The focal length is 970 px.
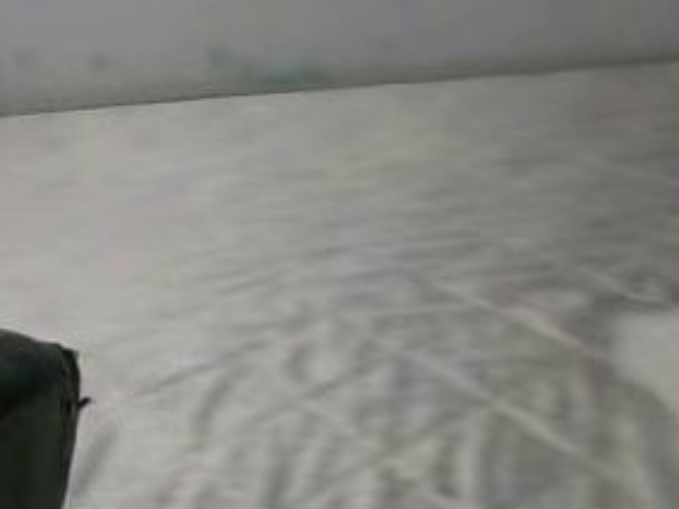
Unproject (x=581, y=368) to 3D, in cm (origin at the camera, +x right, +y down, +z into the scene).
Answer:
(17.5, 8.3, 70.3)

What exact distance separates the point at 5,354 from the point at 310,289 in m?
0.78

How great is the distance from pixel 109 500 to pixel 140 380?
142 mm

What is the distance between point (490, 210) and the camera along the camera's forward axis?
94.2 centimetres

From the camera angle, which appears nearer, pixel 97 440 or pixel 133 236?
pixel 97 440

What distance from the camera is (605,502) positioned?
1.909 ft

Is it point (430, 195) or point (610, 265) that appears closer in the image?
point (610, 265)

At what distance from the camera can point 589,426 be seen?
2.119ft

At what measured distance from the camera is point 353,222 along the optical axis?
0.97m

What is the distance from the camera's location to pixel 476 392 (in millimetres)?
695

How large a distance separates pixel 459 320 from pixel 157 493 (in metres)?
0.28

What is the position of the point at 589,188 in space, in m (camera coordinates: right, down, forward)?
(0.242, -0.063, 0.952)

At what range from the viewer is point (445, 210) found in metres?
0.96

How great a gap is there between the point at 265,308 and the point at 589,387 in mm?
293

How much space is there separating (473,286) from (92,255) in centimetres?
40.1

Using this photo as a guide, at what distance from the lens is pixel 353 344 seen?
0.77m

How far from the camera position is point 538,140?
1078 millimetres

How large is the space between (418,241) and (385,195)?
0.12m

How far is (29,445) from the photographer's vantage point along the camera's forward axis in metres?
0.09

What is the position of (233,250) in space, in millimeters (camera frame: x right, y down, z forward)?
(-102, -2, 951)

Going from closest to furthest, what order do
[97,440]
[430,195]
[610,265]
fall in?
1. [97,440]
2. [610,265]
3. [430,195]

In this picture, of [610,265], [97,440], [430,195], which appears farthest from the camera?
[430,195]
